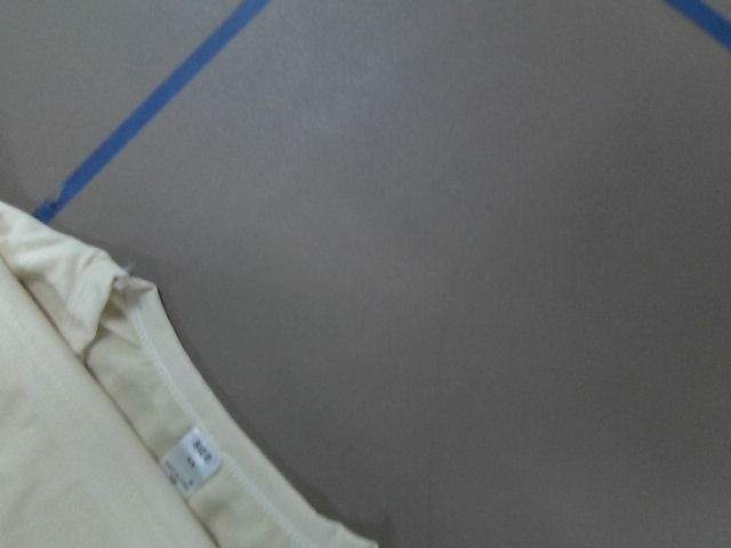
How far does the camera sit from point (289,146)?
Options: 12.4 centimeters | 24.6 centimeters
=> 24.6 centimeters
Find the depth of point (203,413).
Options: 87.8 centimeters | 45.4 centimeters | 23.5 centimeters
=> 23.5 centimeters
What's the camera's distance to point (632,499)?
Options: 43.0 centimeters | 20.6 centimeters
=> 20.6 centimeters
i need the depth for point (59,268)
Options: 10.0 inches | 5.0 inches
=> 10.0 inches
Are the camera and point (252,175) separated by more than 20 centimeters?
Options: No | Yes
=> Yes
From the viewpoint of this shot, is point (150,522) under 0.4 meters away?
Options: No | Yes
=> Yes
